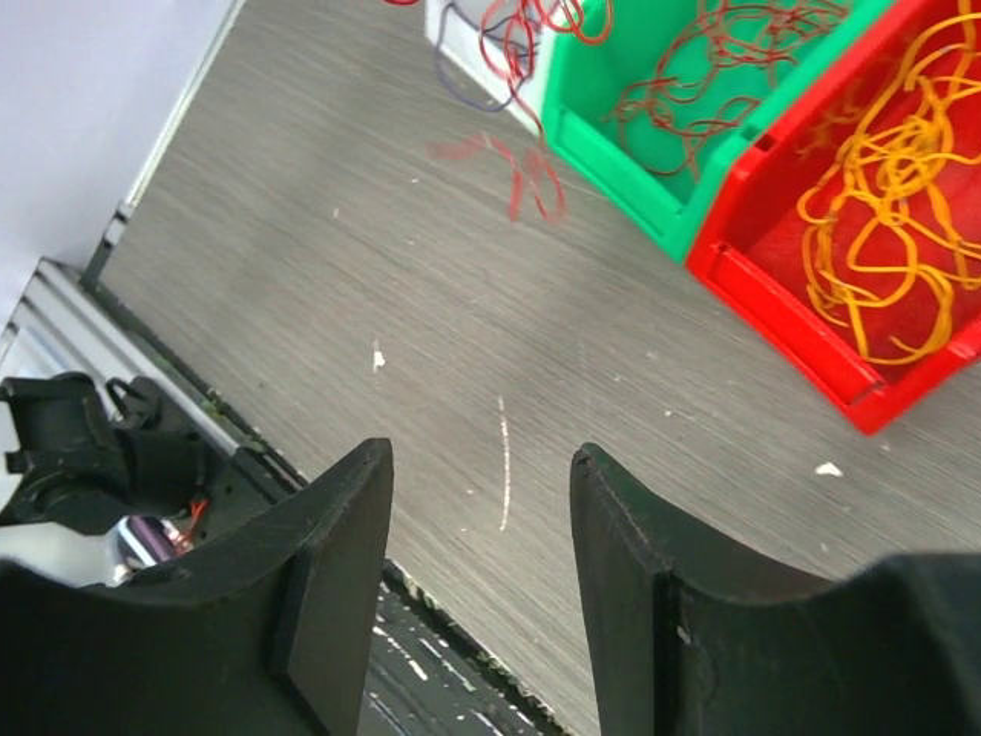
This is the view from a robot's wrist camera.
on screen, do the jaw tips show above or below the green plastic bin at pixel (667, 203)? Below.
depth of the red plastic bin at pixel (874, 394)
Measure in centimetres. ~27.8 cm.
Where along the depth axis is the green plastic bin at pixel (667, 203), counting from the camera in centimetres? ~33.2 cm.
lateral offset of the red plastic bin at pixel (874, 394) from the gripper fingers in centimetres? Right 16.6 cm.
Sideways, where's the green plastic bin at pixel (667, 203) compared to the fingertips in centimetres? Right 9.3 cm.
